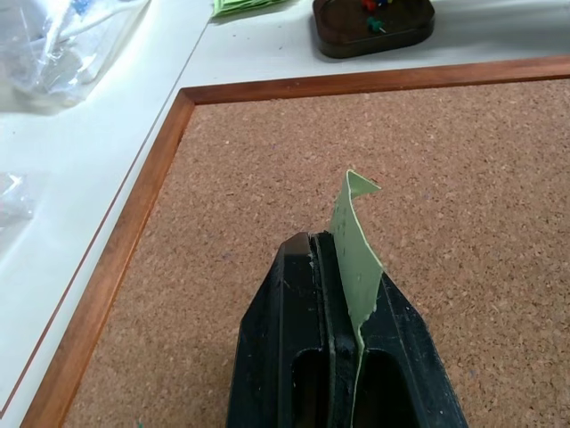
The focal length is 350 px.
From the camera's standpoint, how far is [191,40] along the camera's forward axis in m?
0.34

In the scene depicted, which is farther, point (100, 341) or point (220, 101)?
point (220, 101)

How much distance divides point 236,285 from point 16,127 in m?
0.28

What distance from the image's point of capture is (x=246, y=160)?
0.684ft

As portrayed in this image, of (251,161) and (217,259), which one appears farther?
(251,161)

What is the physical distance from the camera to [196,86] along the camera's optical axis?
287mm

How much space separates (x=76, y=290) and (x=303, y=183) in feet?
0.45

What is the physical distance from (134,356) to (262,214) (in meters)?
0.09

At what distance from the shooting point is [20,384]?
0.17m

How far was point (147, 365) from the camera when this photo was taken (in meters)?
0.15

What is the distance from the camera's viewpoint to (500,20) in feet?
0.82

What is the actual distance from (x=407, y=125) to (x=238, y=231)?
0.368 feet

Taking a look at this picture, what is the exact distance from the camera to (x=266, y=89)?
244mm

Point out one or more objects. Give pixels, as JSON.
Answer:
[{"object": "green note", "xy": [355, 259]}]

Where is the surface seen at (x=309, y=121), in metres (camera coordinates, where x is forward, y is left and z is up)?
(0.217, -0.015, 0.058)

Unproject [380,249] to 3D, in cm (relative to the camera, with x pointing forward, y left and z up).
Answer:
(15.8, -4.3, -1.5)

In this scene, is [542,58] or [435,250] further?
[542,58]

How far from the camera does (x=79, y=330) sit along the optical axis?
0.533 ft
